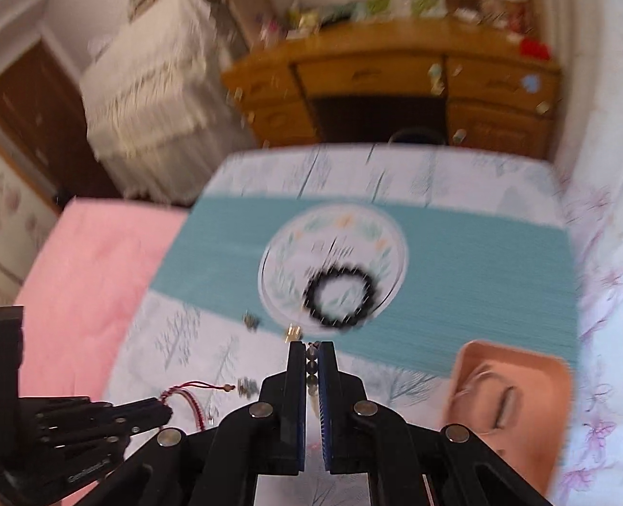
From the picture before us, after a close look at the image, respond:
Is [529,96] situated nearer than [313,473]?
No

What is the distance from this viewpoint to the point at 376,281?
35.4cm

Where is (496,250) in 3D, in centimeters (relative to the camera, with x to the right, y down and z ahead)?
(23.7, -0.8, 32.5)

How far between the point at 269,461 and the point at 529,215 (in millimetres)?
438

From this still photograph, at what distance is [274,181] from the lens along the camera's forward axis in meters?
0.539

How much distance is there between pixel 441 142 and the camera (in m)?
0.884

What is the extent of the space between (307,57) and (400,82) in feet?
1.026

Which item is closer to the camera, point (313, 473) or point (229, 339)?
point (313, 473)

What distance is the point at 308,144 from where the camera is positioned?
1175 mm

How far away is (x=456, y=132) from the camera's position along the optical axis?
2.691 feet

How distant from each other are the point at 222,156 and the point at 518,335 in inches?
52.23

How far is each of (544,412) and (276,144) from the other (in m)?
1.290

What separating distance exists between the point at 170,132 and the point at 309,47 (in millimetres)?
797

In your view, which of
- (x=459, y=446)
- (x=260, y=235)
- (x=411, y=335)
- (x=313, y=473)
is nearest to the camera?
(x=459, y=446)

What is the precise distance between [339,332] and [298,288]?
3.37 inches

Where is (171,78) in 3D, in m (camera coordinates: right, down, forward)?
(-0.610, -0.793, 1.039)

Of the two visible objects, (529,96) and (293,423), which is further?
(529,96)

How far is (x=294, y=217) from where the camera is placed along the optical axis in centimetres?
46.4

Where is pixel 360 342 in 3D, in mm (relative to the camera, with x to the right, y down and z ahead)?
(55, 100, 315)

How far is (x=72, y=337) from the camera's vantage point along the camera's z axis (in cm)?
70.0

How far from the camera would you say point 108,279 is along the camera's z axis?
0.779m

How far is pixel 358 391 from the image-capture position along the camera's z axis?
3.52 inches

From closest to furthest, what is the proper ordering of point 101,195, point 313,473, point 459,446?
point 459,446, point 313,473, point 101,195
